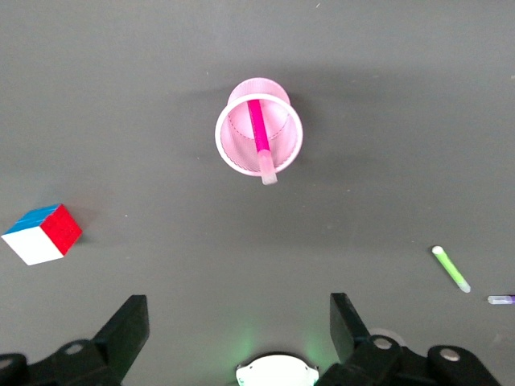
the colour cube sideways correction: left by 29 centimeters
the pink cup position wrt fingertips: left by 2 centimeters, up by 11 centimeters, forward by 23 centimeters
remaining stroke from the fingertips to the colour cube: 27 centimeters
